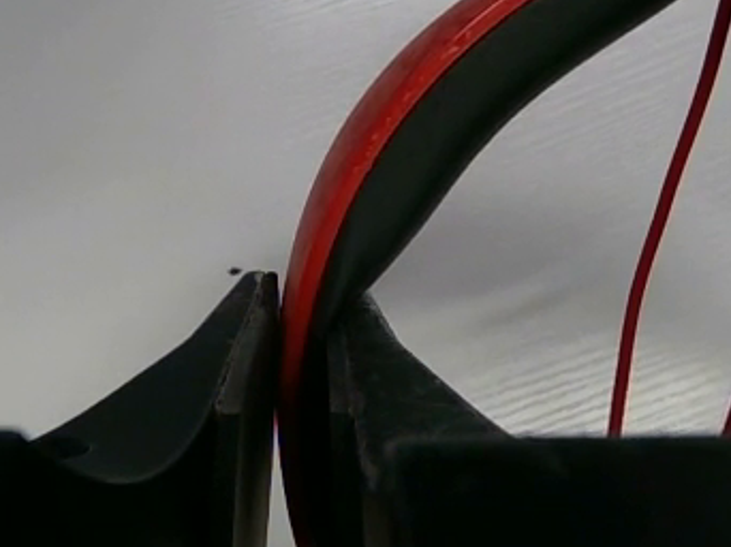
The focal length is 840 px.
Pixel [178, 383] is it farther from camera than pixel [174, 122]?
no
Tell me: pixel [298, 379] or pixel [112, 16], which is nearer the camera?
pixel [298, 379]
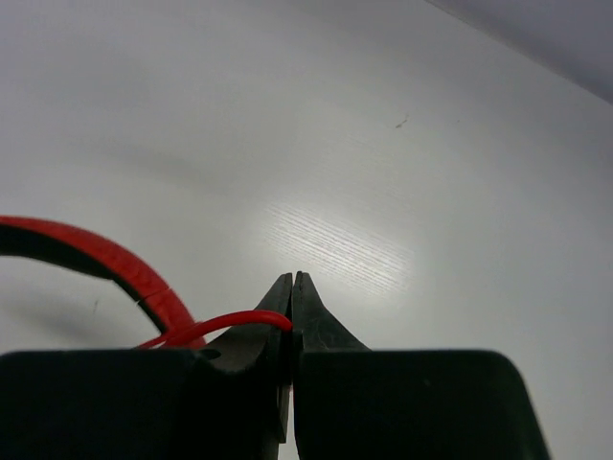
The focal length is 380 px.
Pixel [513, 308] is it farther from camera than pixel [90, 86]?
yes
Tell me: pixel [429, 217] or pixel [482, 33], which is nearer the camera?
pixel [429, 217]
